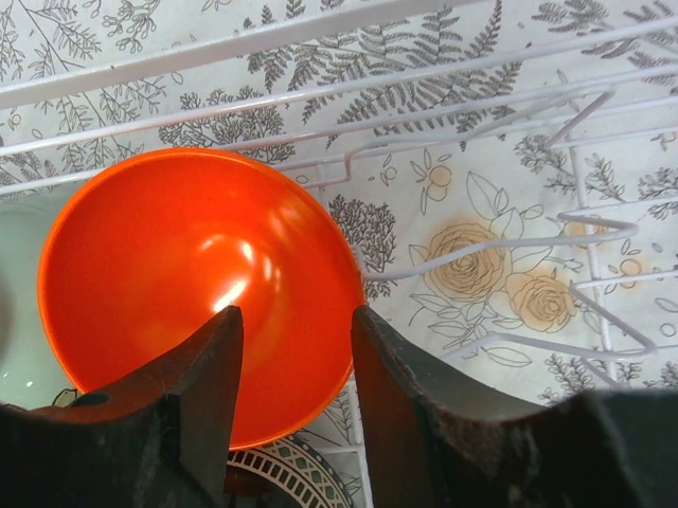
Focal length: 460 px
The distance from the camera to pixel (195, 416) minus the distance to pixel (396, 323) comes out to -15.0 cm.
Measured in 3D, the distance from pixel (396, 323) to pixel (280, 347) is 7.4 cm.
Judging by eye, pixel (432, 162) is 23.4 cm from the camera.
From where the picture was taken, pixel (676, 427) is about 3.5 cm away.
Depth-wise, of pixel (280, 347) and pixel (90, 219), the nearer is pixel (90, 219).
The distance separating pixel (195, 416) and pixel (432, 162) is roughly 18.5 cm.
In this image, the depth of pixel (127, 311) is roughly 17.2 cm.
